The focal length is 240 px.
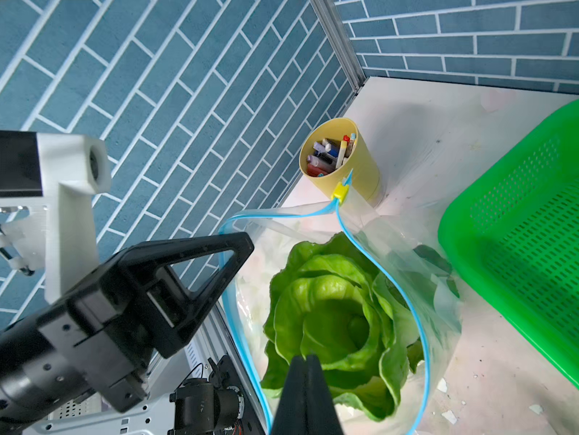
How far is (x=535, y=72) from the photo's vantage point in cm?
39.7

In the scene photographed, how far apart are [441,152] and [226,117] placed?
0.46m

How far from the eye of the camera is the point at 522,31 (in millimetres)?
365

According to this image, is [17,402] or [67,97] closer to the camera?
[17,402]

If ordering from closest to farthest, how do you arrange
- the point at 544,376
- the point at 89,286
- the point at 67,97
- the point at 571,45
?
the point at 89,286 → the point at 544,376 → the point at 571,45 → the point at 67,97

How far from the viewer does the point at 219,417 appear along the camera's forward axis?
17.40 inches

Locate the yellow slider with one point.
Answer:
(339, 193)

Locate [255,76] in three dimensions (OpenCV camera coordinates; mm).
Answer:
(-74, -295, 564)

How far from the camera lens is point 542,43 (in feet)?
1.18

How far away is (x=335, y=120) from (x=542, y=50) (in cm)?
32.3

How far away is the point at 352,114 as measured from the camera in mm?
651

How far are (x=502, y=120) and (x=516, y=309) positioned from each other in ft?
1.07

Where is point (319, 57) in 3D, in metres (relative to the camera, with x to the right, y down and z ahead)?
(0.078, -0.378, 0.630)

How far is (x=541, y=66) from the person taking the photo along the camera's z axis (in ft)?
1.26

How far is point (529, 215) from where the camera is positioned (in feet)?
1.11

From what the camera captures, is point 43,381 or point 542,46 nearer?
point 43,381

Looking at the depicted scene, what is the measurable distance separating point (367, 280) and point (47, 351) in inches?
7.25

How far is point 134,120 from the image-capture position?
0.47 metres
